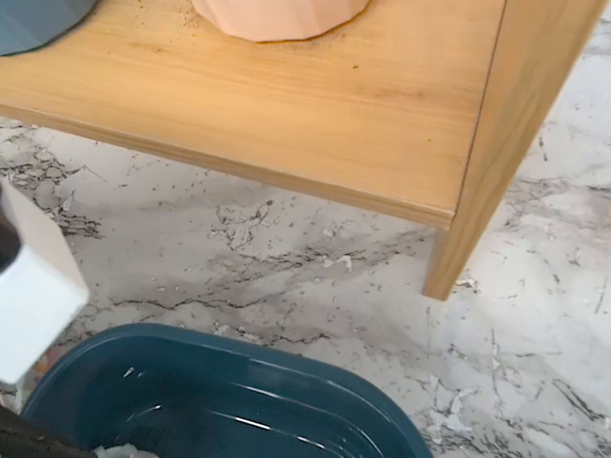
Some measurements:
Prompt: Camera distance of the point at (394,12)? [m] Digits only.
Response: 0.275

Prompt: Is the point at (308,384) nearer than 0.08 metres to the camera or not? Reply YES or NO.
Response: NO.

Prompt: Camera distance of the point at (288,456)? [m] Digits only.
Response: 0.234

